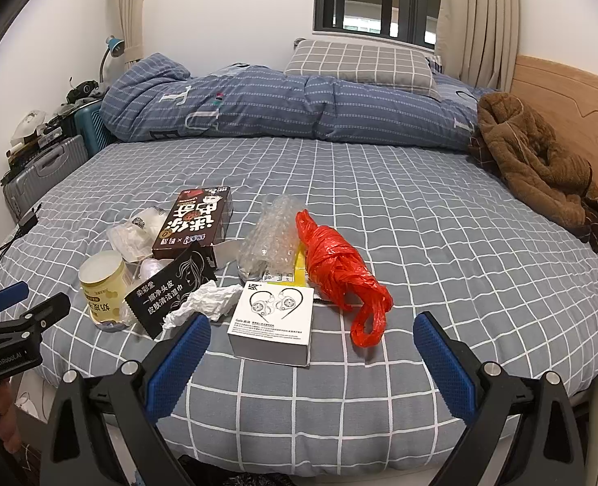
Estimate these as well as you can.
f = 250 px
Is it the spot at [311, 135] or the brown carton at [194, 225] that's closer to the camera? The brown carton at [194, 225].
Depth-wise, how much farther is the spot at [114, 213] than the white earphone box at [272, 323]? 220 mm.
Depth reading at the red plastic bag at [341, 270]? 244 mm.
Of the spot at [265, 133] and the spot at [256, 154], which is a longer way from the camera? The spot at [265, 133].
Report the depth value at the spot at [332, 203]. 455 mm.
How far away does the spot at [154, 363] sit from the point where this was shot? 70 mm.
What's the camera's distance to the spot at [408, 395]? 192 mm.
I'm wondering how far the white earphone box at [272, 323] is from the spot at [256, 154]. 587 mm.
